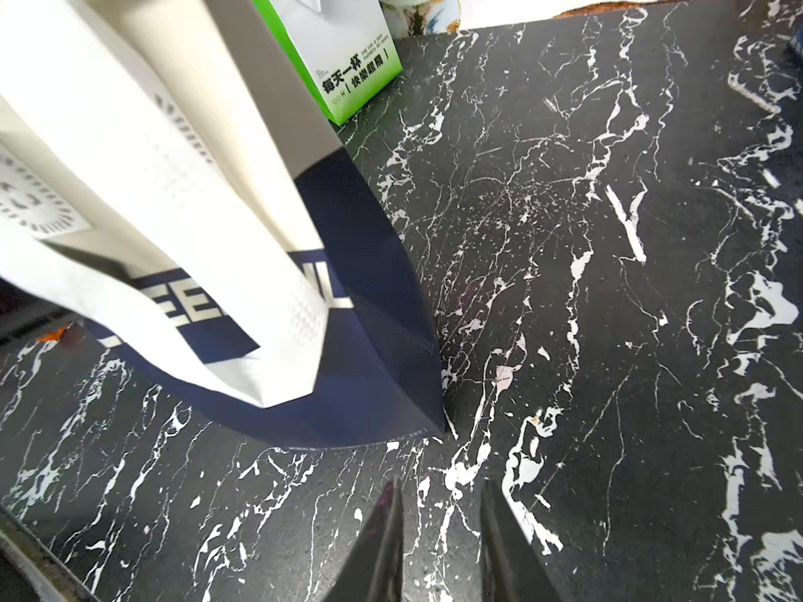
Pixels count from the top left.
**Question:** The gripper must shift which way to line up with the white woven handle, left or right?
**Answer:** Left

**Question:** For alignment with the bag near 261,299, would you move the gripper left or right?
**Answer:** Left

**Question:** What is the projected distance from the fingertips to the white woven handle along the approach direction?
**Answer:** About 1.3 centimetres

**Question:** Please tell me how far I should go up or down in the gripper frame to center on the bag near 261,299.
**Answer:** Up: 4.6 centimetres

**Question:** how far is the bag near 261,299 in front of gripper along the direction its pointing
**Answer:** About 2.5 centimetres

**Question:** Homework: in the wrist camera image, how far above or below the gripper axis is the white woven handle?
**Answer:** Up: 9.9 centimetres

